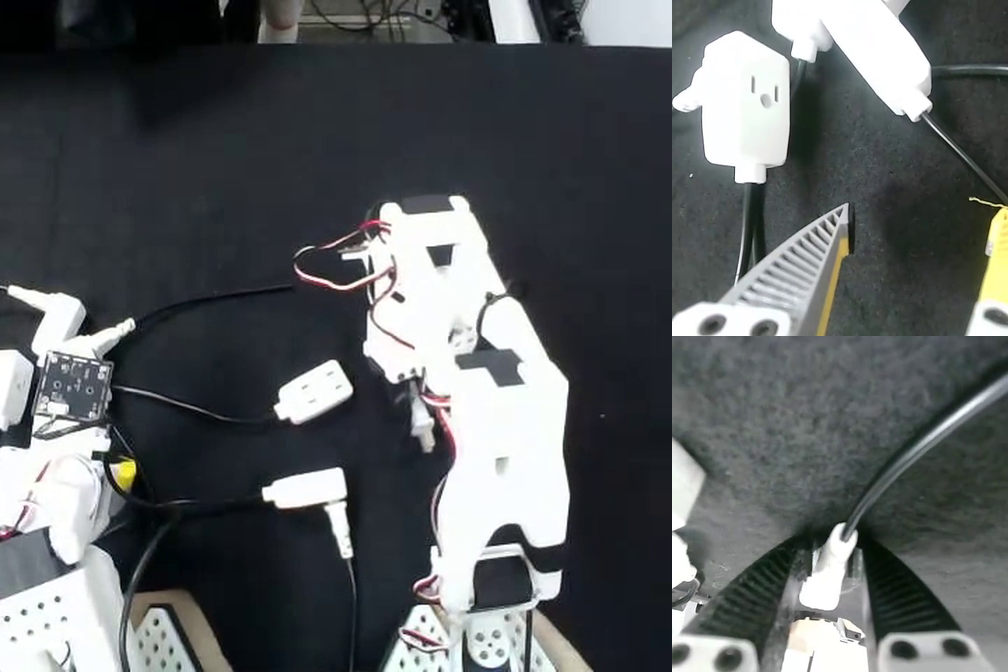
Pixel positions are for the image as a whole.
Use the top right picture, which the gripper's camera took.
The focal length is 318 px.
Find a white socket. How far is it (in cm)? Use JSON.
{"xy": [743, 105], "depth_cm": 11.9}
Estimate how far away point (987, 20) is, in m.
0.13
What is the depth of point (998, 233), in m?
0.09
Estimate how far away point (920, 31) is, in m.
0.14
